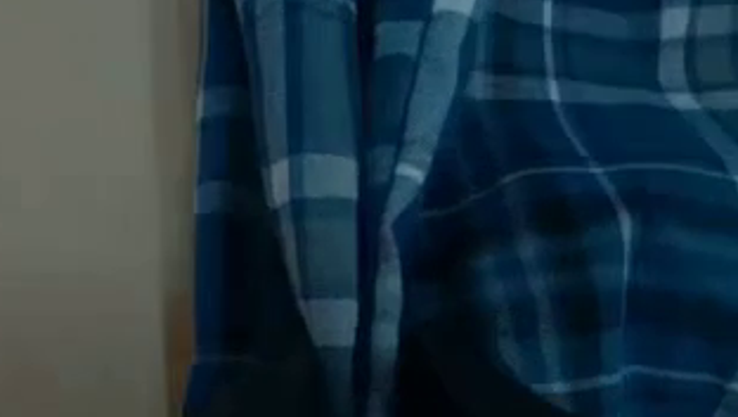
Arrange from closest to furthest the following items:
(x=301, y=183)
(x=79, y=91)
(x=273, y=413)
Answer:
1. (x=273, y=413)
2. (x=301, y=183)
3. (x=79, y=91)

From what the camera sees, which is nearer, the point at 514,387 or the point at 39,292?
the point at 514,387

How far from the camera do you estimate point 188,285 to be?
0.477ft

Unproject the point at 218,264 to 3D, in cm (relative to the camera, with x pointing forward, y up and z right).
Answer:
(12.9, -0.9, -2.6)

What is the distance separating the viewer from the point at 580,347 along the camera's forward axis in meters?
0.140

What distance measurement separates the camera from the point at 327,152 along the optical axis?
115 millimetres

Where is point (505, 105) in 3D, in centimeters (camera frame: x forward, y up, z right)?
(15.5, 2.0, 2.6)

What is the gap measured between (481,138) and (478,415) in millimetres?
78

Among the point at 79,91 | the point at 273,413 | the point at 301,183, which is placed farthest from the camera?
the point at 79,91

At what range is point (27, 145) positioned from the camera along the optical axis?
0.454ft

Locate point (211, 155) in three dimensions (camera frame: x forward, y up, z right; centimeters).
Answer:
(13.2, 0.9, -2.7)

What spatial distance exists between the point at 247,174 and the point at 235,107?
0.012 meters

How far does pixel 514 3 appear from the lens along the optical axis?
0.525 feet

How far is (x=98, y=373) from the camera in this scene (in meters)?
0.136

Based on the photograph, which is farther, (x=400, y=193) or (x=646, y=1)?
(x=646, y=1)

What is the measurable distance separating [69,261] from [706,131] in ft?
0.424

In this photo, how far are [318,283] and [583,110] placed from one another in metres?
0.078

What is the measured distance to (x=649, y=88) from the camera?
0.545 feet

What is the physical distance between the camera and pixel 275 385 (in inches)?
3.31

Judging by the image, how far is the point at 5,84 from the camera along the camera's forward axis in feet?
0.456

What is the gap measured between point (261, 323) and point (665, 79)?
0.102 meters

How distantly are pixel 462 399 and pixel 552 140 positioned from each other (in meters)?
0.079

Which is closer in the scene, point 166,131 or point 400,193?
point 400,193
